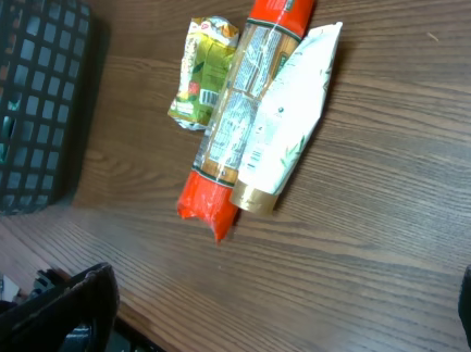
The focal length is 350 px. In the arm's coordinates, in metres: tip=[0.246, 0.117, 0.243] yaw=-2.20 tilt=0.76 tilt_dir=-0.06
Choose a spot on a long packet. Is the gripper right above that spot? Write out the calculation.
Long packet: pixel (280, 16)
Where the gripper would land: (416, 240)
Offset right in the picture ≈ -0.122 m
Offset up in the picture ≈ 0.237 m
Picture right, in the arm's axes = (cos(yaw), sin(yaw)) = (cos(-2.20), sin(-2.20)) = (-0.589, -0.808)
Picture up, in the arm's axes = (-sin(yaw), cos(yaw)) = (0.808, -0.589)
Move = offset right × picture right + offset up × picture up = -0.122 × (-0.589, -0.808) + 0.237 × (0.808, -0.589) = (0.263, -0.041) m
New position = tip + move = (0.246, 0.117) + (0.263, -0.041) = (0.509, 0.076) m
Distance to move = √(0.263² + (-0.041)²) = 0.266 m
Lined up (within 0.02 m)? 0.266 ≥ 0.02, so no
